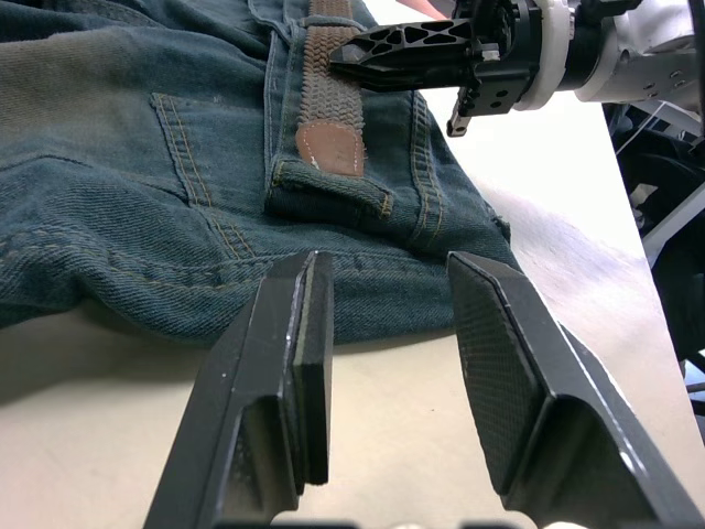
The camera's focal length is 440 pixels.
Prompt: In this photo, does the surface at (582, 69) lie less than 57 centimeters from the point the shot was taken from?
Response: yes

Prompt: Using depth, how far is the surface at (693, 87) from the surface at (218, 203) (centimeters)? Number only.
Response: 27.1

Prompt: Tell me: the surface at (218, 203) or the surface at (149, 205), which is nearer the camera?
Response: surface at (149, 205)

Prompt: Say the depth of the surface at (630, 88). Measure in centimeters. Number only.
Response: 24.7

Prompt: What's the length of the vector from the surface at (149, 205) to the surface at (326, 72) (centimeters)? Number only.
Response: 14.2

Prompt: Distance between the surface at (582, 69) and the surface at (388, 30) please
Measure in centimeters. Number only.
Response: 11.2

